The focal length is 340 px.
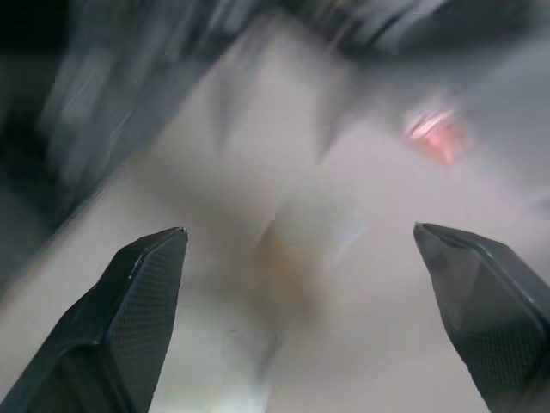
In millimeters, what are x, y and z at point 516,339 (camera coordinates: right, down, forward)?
(46, 25, 63)

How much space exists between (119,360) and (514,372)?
0.073 metres

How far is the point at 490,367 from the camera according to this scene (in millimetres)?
70

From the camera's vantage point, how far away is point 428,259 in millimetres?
94

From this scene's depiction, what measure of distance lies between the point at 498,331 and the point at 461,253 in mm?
18

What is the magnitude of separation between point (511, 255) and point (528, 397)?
2.7 centimetres

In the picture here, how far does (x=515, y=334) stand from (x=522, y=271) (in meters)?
0.013

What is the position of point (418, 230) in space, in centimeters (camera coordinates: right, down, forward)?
(4.4, 0.7, 10.1)

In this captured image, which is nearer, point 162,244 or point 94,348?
point 94,348

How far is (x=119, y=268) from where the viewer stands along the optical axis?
7.1cm

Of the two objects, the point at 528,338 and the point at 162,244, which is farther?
the point at 162,244

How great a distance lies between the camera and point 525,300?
0.061m

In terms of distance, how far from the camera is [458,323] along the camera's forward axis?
0.260 feet

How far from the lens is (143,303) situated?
7.0cm

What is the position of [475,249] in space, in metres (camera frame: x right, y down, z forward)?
(0.045, 0.009, 0.074)

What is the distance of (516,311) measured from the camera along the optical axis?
0.205 feet

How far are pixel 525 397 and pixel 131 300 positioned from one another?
0.248 feet

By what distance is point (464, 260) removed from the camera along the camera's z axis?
7.7 centimetres

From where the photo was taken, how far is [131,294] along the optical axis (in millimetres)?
65

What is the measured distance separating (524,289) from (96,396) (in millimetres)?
81

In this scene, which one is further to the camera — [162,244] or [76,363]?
[162,244]
